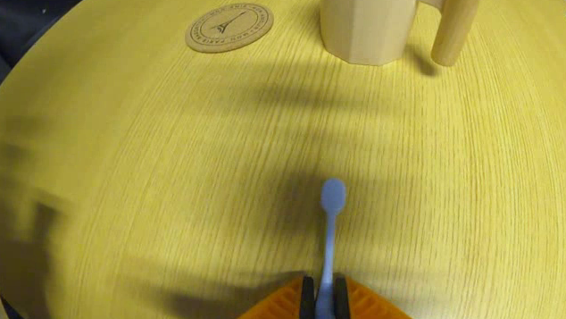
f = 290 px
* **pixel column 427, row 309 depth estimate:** 4.7 inches.
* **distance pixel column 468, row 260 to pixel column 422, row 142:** 3.5 inches.
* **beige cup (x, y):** column 372, row 9
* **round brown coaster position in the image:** column 228, row 27
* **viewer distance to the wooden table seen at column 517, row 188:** 5.6 inches.
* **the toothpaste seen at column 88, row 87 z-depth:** Toothpaste not visible.
